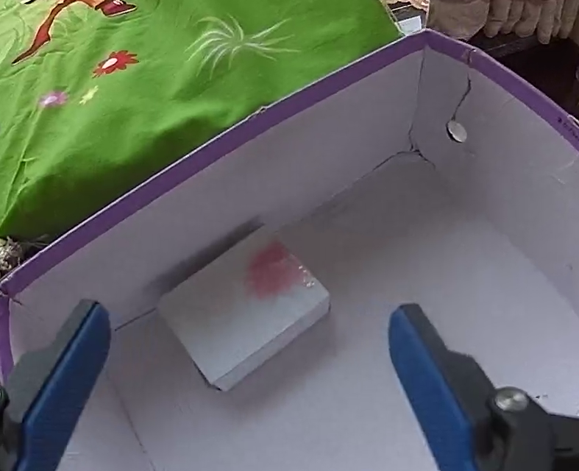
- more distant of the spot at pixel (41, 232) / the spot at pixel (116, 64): the spot at pixel (116, 64)
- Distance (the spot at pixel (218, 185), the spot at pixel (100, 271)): 8.3 centimeters
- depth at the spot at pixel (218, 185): 24.5 centimeters
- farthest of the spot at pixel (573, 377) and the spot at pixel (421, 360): the spot at pixel (573, 377)
